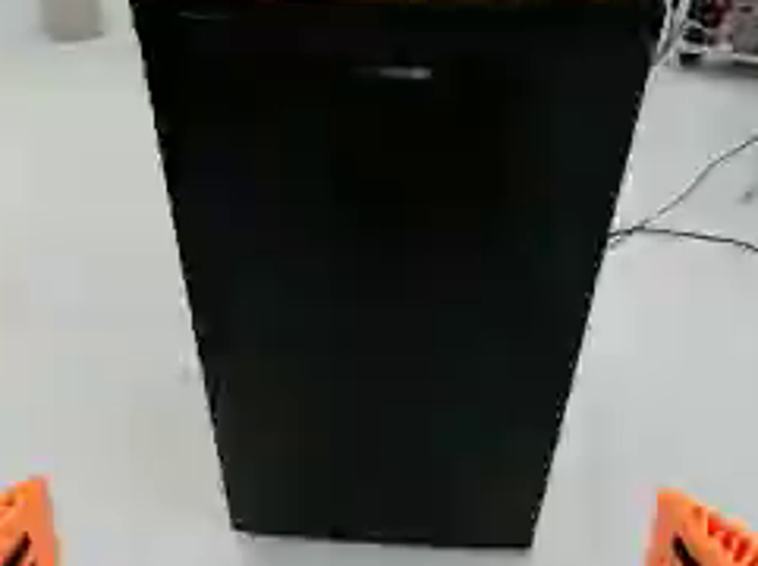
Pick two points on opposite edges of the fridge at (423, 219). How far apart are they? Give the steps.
Physical size: about 45.3 cm
Opposite edges: (170, 215), (610, 223)
Apparent size = sqrt((610 - 170)^2 + (223 - 215)^2) = 440 px
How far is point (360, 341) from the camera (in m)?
0.877
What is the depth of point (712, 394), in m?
1.381
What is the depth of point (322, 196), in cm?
75.9
